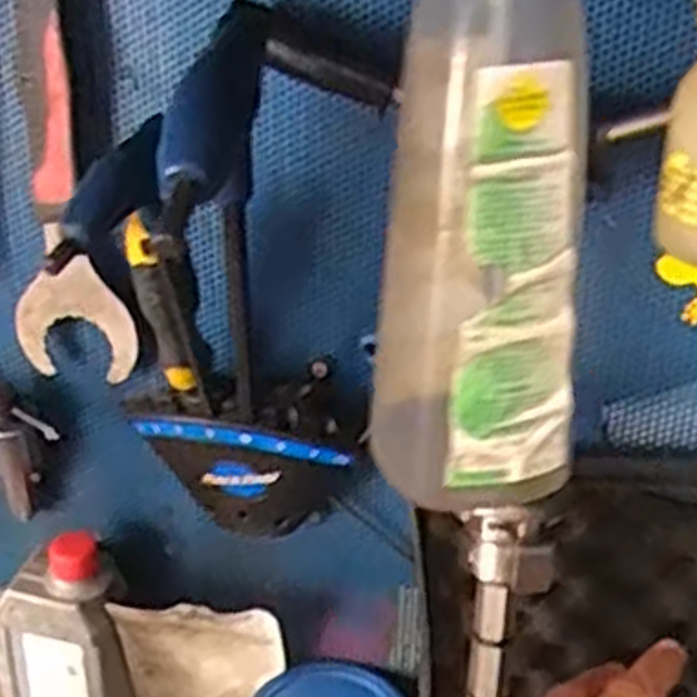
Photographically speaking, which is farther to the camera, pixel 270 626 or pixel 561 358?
pixel 270 626

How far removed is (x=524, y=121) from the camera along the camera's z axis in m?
0.295

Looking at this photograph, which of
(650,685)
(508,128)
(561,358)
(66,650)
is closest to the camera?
(508,128)

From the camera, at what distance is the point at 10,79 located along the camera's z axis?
1.979ft

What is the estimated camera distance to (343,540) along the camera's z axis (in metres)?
0.705

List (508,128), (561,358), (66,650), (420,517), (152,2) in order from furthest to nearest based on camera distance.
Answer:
(66,650) > (420,517) > (152,2) > (561,358) > (508,128)

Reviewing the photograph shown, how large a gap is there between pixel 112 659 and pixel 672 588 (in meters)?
0.359

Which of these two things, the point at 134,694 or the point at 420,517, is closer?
the point at 420,517

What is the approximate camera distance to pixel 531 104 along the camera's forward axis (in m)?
0.294

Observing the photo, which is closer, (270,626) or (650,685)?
(650,685)

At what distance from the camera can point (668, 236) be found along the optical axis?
1.080 feet

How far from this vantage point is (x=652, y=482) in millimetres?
598

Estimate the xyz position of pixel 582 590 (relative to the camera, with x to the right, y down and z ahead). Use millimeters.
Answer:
(133, 138, 641)

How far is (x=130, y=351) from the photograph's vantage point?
0.655 meters

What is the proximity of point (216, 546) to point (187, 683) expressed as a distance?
113mm

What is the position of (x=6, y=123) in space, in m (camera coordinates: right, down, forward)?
(-0.191, -0.126, 0.612)

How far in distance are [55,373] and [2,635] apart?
185 millimetres

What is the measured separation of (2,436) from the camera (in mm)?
675

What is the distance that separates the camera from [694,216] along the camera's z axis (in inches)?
12.49

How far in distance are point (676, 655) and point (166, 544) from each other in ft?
1.155

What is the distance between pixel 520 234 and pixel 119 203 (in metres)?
0.220

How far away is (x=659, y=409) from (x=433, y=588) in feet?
0.542

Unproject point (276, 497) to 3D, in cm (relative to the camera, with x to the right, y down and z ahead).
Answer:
(-4.3, 8.7, 65.1)
